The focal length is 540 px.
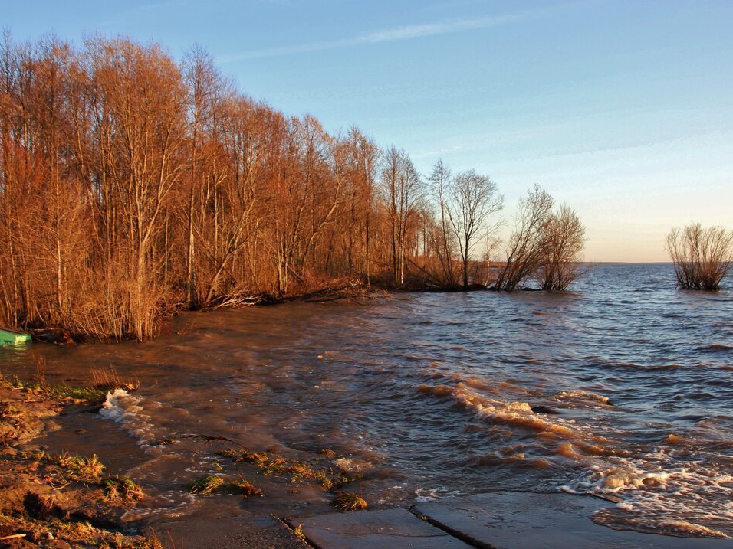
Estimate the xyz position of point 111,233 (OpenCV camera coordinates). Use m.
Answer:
(-11.14, -1.78, 23.20)

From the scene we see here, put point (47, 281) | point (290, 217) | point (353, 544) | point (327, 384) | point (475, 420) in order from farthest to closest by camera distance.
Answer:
point (290, 217) > point (47, 281) > point (327, 384) > point (475, 420) > point (353, 544)

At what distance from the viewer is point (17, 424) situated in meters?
7.00

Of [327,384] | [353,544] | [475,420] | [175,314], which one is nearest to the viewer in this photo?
[353,544]

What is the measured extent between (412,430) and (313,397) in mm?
2693

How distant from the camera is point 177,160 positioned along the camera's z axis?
23650 millimetres

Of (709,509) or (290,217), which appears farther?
(290,217)

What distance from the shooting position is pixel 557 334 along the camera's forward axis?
20908 millimetres

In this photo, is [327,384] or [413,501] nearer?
[413,501]

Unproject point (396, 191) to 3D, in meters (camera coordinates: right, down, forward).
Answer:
(2.57, -7.22, 47.02)

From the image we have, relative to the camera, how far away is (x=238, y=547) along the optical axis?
4.14m

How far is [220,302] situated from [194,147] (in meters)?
7.53

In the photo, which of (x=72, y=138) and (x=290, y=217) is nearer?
(x=72, y=138)

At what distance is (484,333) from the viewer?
2100 centimetres

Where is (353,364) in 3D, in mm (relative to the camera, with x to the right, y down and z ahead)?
(-365, 2361, 14296)

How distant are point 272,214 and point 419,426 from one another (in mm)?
24374

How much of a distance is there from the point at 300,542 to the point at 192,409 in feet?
18.5

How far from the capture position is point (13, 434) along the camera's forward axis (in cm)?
658

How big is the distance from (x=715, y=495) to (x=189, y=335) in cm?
1592

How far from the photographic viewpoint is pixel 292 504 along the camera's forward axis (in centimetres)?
529

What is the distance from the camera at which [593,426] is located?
348 inches

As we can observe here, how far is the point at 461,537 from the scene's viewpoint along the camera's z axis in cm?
464

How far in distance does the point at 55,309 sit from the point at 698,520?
58.8ft
